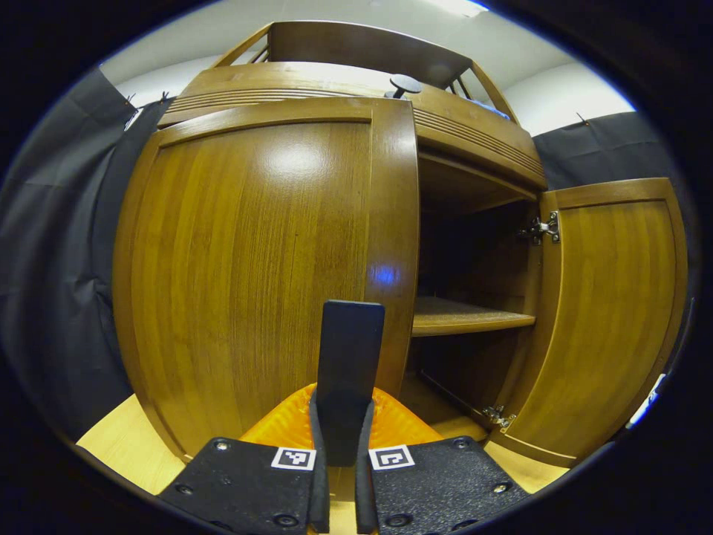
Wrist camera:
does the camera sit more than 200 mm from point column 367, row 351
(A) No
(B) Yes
(A) No

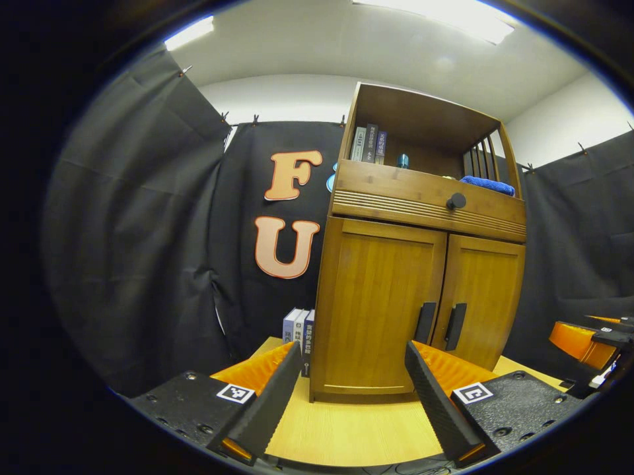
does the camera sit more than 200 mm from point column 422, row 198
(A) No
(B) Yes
(B) Yes

